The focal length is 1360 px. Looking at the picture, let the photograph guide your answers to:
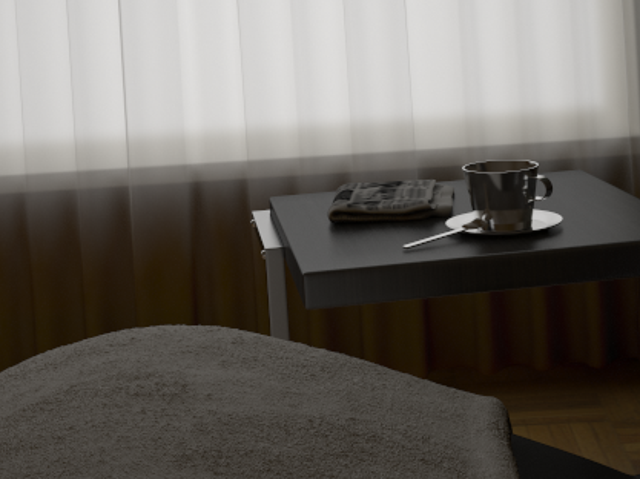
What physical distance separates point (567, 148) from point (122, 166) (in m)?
0.89

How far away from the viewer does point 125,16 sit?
104 inches

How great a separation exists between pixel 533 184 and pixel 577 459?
412 millimetres

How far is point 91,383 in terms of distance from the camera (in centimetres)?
129

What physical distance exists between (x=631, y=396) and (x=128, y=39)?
3.91 feet

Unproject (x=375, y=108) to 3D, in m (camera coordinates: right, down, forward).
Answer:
(0.11, -0.26, 2.67)

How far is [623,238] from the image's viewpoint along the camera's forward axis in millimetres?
1664

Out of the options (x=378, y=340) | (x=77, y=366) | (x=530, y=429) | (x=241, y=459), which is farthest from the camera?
(x=378, y=340)

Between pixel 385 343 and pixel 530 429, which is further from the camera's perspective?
pixel 385 343

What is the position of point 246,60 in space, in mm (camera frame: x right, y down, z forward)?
(-145, -348, 2651)

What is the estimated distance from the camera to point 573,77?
264cm

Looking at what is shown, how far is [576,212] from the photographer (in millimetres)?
1834

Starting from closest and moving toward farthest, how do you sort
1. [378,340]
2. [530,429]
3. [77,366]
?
[77,366]
[530,429]
[378,340]

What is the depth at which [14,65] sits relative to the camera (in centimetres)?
271

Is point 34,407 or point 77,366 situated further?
point 77,366

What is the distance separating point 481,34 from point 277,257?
37.5 inches

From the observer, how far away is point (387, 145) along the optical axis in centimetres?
269

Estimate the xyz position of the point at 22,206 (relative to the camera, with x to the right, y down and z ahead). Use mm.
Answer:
(-599, -68, 2765)

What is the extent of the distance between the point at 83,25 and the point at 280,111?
1.39ft

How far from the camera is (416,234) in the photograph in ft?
5.81

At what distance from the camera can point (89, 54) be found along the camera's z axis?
267 centimetres

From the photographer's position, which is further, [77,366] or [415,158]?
[415,158]

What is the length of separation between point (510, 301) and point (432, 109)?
41 centimetres
